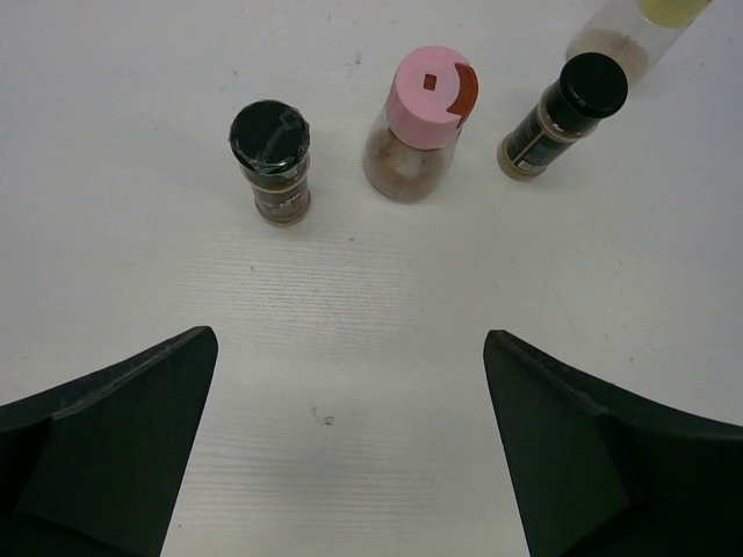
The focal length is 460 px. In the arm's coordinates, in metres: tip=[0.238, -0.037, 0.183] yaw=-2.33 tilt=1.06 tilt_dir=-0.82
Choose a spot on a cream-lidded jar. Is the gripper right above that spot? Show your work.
Cream-lidded jar: at (650, 17)
Going straight down, the gripper lands at: (331, 352)
Error right in the picture ≈ 0.202 m
Error up in the picture ≈ 0.219 m
Picture right, in the arm's axes = (cos(yaw), sin(yaw)) = (cos(-2.33), sin(-2.33)) = (-0.688, -0.725)
Picture up, in the arm's axes = (-sin(yaw), cos(yaw)) = (0.725, -0.688)
Move = error right × picture right + error up × picture up = 0.202 × (-0.688, -0.725) + 0.219 × (0.725, -0.688) = (0.020, -0.297) m
Target = tip + move = (0.238, -0.037) + (0.020, -0.297) = (0.258, -0.334) m
Distance to move = √(0.020² + (-0.297)²) = 0.298 m
Lined up (within 0.02 m)? 0.298 ≥ 0.02, so no
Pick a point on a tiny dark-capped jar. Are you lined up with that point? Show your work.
Tiny dark-capped jar: at (271, 158)
Going straight down, the gripper lands at: (331, 352)
Error right in the picture ≈ -0.037 m
Error up in the picture ≈ 0.093 m
Picture right, in the arm's axes = (cos(yaw), sin(yaw)) = (cos(-2.33), sin(-2.33)) = (-0.688, -0.725)
Picture up, in the arm's axes = (-sin(yaw), cos(yaw)) = (0.725, -0.688)
Move = error right × picture right + error up × picture up = -0.037 × (-0.688, -0.725) + 0.093 × (0.725, -0.688) = (0.093, -0.037) m
Target = tip + move = (0.238, -0.037) + (0.093, -0.037) = (0.331, -0.074) m
Distance to move = √(0.093² + (-0.037)²) = 0.100 m
Lined up (within 0.02 m)? 0.100 ≥ 0.02, so no
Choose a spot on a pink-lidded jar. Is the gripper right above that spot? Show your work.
Pink-lidded jar: at (424, 117)
Going straight down, the gripper lands at: (331, 352)
Error right in the picture ≈ 0.042 m
Error up in the picture ≈ 0.120 m
Picture right, in the arm's axes = (cos(yaw), sin(yaw)) = (cos(-2.33), sin(-2.33)) = (-0.688, -0.725)
Picture up, in the arm's axes = (-sin(yaw), cos(yaw)) = (0.725, -0.688)
Move = error right × picture right + error up × picture up = 0.042 × (-0.688, -0.725) + 0.120 × (0.725, -0.688) = (0.058, -0.113) m
Target = tip + move = (0.238, -0.037) + (0.058, -0.113) = (0.296, -0.150) m
Distance to move = √(0.058² + (-0.113)²) = 0.127 m
Lined up (within 0.02 m)? 0.127 ≥ 0.02, so no
